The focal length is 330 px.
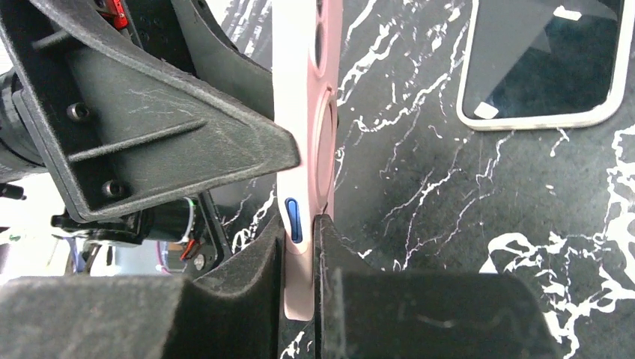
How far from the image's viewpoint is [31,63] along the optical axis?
10.4 cm

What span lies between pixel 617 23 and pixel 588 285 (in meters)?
0.123

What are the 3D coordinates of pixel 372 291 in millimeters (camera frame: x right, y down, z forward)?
(6, 11, 33)

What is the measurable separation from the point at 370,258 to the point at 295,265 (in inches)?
4.68

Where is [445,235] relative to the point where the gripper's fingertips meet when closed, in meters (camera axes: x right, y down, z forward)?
(0.086, 0.015, 0.050)

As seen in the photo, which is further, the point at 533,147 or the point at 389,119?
the point at 389,119

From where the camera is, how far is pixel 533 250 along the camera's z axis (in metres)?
0.165

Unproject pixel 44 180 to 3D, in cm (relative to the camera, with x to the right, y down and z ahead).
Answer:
(-28.2, -0.2, 33.1)

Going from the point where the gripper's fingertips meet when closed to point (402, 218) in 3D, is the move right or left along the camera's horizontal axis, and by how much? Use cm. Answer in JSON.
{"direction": "right", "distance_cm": 6.6}

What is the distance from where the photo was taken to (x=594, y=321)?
14.3 centimetres

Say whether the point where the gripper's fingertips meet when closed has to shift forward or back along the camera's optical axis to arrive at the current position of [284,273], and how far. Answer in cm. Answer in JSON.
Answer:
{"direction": "back", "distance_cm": 2.0}

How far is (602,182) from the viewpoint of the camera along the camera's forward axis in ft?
0.495

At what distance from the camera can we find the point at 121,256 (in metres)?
0.681

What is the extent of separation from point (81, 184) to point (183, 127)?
4.1 centimetres

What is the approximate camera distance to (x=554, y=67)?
16.6 cm

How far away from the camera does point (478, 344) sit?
29 millimetres

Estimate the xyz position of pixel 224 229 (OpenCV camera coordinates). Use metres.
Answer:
(-0.114, 0.057, 0.393)

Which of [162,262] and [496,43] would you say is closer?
[496,43]

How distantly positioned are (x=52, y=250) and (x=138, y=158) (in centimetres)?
139.3

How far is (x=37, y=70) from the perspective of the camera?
0.345ft

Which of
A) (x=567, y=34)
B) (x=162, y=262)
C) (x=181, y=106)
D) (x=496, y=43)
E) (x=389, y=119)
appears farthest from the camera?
(x=162, y=262)

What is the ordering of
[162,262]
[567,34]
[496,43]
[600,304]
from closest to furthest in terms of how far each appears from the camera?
1. [600,304]
2. [567,34]
3. [496,43]
4. [162,262]

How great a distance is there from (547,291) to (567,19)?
0.139 meters

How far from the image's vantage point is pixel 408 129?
23.4cm

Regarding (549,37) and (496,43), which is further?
(496,43)

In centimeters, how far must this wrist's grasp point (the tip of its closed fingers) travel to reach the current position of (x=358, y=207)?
11.1

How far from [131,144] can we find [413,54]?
0.679 feet
